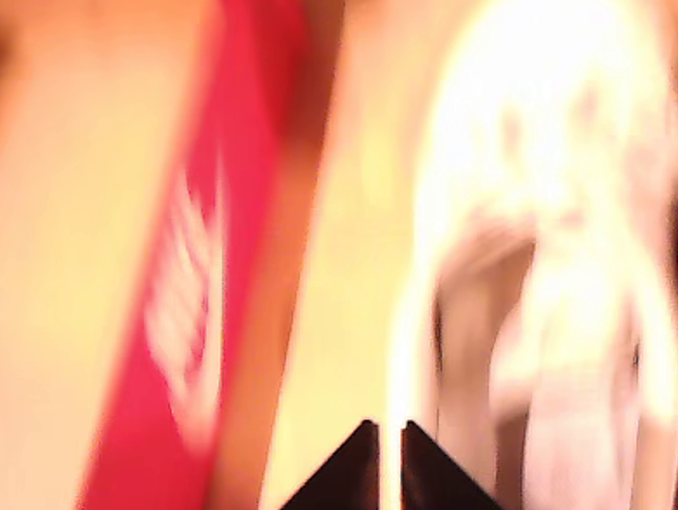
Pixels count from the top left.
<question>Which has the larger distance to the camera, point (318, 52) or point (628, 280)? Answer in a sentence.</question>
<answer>Out of point (318, 52) and point (628, 280), the one further from the camera is point (318, 52).</answer>
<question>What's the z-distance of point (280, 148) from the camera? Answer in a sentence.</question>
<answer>The camera is separated from point (280, 148) by 374 millimeters.</answer>
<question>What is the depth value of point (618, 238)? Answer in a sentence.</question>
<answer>Point (618, 238) lies at roughly 297 millimeters from the camera.</answer>
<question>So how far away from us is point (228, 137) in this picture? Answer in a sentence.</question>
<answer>From the viewpoint of this photo, point (228, 137) is 321 millimeters away.</answer>
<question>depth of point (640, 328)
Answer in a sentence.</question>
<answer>The distance from the camera to point (640, 328) is 280 millimeters.</answer>
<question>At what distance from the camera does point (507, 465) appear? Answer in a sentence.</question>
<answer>The picture puts point (507, 465) at a depth of 279 millimeters.</answer>
